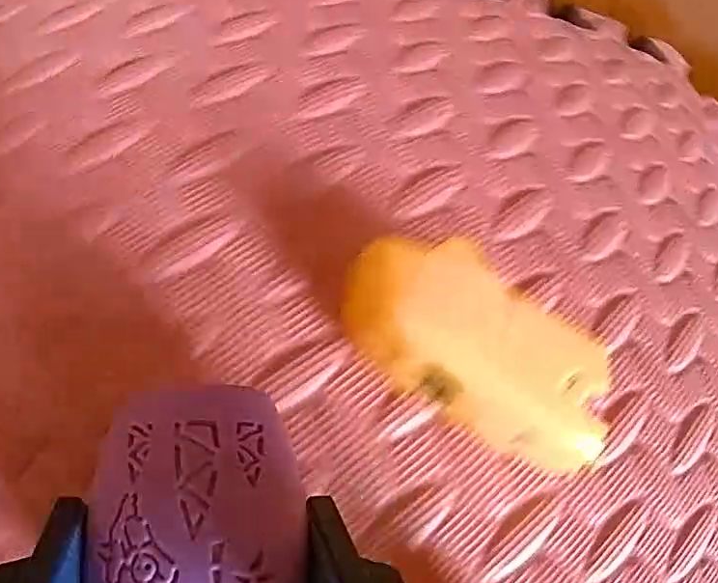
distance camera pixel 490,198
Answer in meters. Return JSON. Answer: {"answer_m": 0.176}
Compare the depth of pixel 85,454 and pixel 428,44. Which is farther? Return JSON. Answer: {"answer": "pixel 428,44"}
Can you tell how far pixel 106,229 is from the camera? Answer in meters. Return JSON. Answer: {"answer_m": 0.142}
